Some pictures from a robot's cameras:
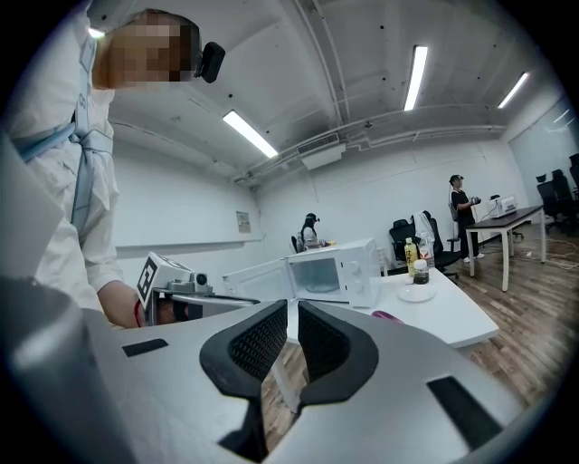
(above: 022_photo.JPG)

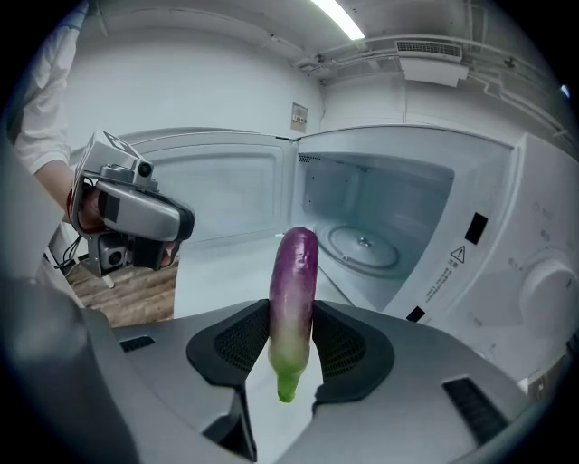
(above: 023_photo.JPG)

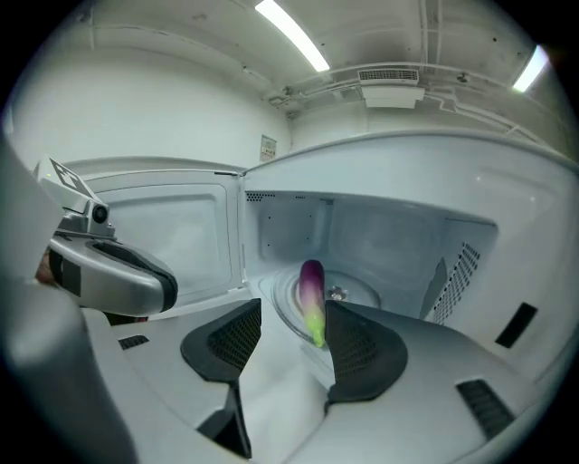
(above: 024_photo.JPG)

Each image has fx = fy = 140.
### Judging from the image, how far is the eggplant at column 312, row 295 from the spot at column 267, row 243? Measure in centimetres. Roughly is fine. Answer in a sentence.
It's about 14 cm.

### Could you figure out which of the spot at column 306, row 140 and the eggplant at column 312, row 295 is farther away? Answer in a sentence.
The more distant is the spot at column 306, row 140.

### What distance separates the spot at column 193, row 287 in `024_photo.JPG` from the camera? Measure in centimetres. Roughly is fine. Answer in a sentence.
I'd say 22 cm.

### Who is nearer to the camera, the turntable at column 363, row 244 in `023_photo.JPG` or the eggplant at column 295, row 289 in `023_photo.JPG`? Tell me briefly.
the eggplant

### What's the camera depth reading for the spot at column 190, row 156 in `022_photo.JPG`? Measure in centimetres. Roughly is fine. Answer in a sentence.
That's 204 cm.

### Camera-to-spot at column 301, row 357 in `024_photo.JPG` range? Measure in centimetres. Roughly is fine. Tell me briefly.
Close to 14 cm.

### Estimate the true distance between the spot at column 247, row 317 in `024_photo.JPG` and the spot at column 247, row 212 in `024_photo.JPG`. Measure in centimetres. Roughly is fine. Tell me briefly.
Around 19 cm, point to point.

